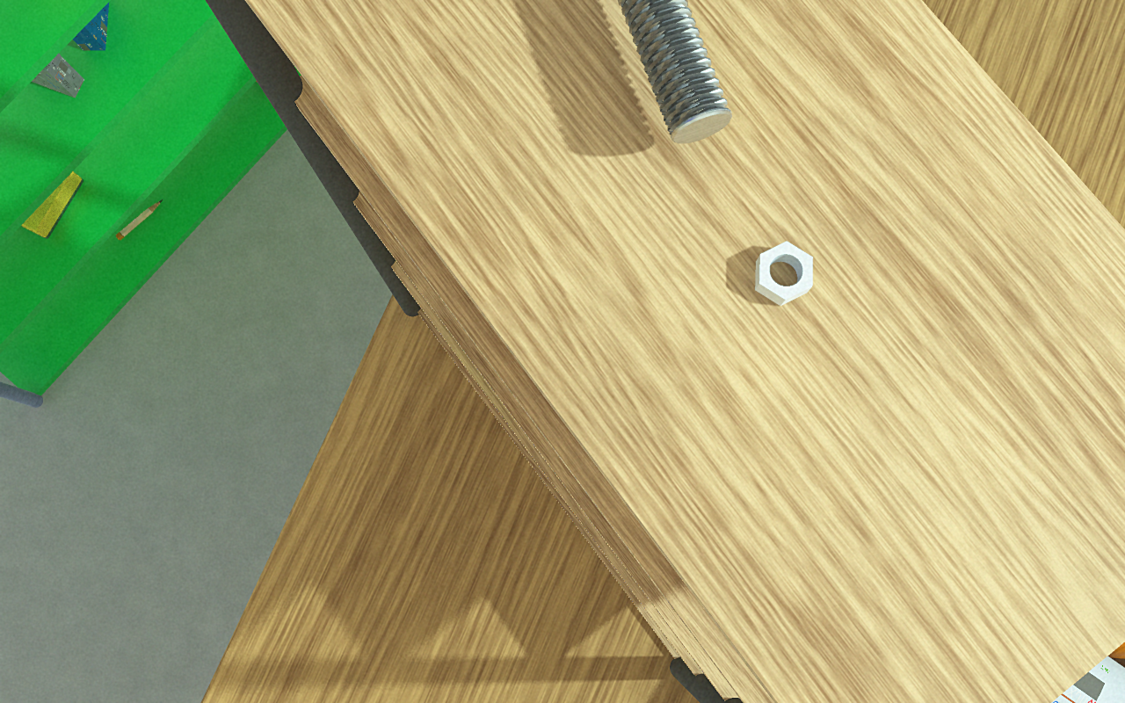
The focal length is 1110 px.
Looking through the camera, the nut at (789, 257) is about 34.3 centimetres away.
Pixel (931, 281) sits 34.7 centimetres from the camera.
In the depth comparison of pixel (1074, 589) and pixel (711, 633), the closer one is pixel (1074, 589).
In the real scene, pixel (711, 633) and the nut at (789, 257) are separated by 19.0 centimetres, point to point.
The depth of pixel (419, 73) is 36.2 centimetres.
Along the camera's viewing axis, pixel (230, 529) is 170.8 centimetres out.
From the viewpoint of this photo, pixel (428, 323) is 92.7 centimetres away.
